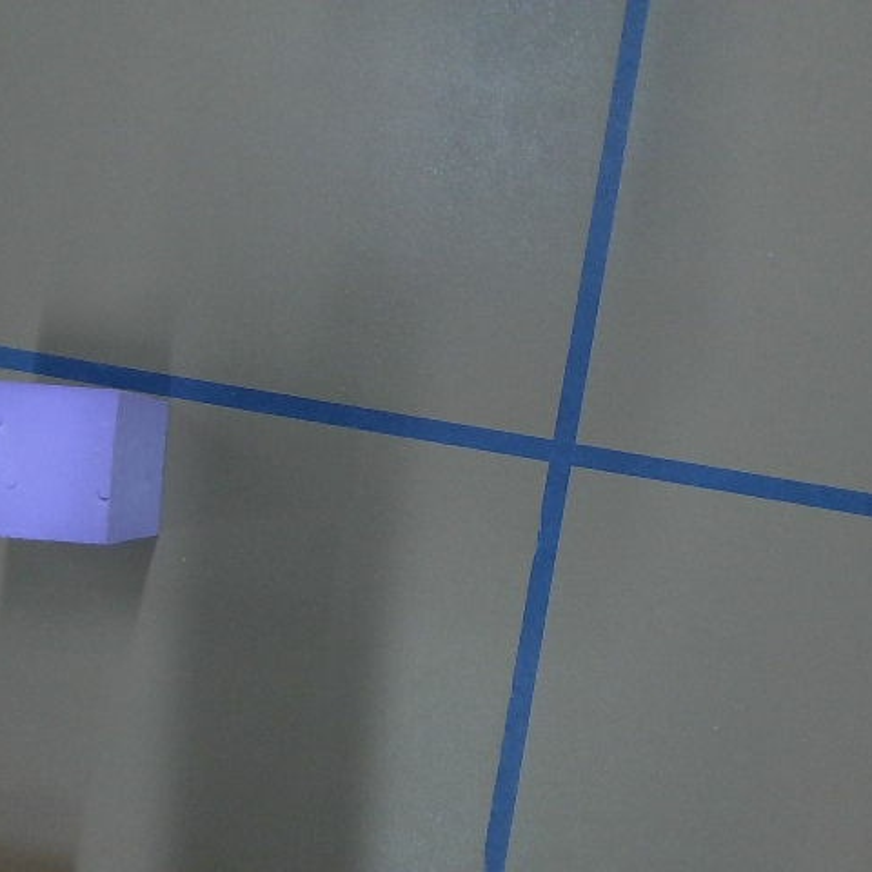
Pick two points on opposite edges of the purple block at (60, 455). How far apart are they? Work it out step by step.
Actual size ≈ 6.0 cm
Endpoints: (54, 541), (66, 387)
Apparent size = √((66 - 54)² + (541 - 387)²) = 154 px
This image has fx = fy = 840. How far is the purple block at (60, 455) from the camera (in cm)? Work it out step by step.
Depth = focal length · actual size / apparent size = 840 · 6.0 / 154 = 32.7 cm
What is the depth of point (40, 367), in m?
0.39
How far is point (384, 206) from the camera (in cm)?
38.6
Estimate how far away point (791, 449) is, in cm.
37.7
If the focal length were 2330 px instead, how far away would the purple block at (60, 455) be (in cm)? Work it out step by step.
Depth = focal length · actual size / apparent size = 2330 · 6.0 / 154 = 90.8 cm
